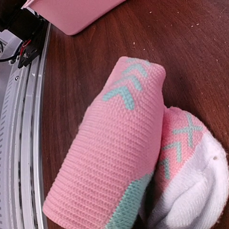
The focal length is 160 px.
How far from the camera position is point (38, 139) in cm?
15.8

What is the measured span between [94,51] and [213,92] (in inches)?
4.78

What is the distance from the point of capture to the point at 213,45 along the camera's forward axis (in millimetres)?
95

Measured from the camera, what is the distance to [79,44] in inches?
7.12

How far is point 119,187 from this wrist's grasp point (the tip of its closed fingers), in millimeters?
46

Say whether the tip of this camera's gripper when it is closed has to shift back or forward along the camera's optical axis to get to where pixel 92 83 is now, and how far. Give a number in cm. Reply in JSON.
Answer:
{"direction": "forward", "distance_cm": 4.8}

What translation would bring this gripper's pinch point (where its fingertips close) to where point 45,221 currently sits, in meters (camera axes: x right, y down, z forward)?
(-0.060, 0.046, 0.027)

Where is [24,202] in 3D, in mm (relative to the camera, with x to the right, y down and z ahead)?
(-97, 98, 141)

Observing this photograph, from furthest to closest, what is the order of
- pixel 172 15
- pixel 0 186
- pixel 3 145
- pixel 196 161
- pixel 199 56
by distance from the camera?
pixel 3 145 → pixel 0 186 → pixel 172 15 → pixel 199 56 → pixel 196 161

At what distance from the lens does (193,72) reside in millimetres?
98

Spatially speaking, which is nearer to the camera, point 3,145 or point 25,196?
point 25,196

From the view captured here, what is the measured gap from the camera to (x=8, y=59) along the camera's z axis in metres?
0.313

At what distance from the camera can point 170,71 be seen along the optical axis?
0.354 feet

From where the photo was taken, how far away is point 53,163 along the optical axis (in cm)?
13.5

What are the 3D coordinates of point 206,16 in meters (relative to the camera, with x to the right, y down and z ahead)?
(0.079, -0.082, 0.104)

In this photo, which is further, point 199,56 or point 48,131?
point 48,131

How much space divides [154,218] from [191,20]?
146mm

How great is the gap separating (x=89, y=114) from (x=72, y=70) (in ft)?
0.355

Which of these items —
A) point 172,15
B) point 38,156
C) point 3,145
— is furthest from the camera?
point 3,145

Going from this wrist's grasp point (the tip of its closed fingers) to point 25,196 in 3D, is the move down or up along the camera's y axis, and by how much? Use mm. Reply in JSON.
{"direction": "down", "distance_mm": 37}

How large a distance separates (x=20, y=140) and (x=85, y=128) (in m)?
0.152

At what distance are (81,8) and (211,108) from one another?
0.616 ft

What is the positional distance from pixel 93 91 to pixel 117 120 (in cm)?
7.8

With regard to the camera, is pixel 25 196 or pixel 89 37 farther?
pixel 89 37

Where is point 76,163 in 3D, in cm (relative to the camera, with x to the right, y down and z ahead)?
(-1.5, 1.9, 6.1)

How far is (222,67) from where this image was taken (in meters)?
0.087

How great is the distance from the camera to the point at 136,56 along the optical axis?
0.129 m
